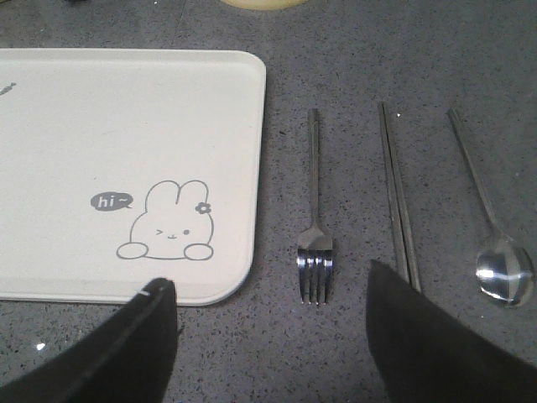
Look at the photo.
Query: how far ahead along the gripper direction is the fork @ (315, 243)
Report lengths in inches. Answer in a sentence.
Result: The fingertips would draw even with the fork @ (315, 243) after a forward move of 6.2 inches.
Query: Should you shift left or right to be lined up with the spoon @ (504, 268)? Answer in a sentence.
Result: Horizontally, the spoon @ (504, 268) is offset from the gripper to the right.
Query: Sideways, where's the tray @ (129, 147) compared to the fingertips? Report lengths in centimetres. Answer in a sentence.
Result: For the fingers to line up with the tray @ (129, 147), the hand should shift 12.0 centimetres left.
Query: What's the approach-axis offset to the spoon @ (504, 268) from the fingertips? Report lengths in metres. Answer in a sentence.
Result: Along the gripper's pointing direction, the spoon @ (504, 268) lies ahead of the fingertips by 0.142 metres.
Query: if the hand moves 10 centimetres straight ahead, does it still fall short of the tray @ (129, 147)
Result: yes
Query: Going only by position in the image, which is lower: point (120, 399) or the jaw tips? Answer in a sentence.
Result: In the image, point (120, 399) appears lower than the jaw tips.
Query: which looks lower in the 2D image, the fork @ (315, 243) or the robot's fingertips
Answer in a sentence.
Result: In the 2D image, the robot's fingertips appear lower than the fork @ (315, 243).
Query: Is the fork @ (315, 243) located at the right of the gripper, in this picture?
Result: yes
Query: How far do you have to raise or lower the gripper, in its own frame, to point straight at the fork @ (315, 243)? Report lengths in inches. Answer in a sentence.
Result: The up/down move of the end effector in its own frame that lines it up with the fork @ (315, 243) is 2.5 inches down.
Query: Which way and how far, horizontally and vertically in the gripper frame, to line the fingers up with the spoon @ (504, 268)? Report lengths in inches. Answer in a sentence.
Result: The alignment correction needed for the spoon @ (504, 268) in gripper coordinates is 6.0 inches right and 2.9 inches down.
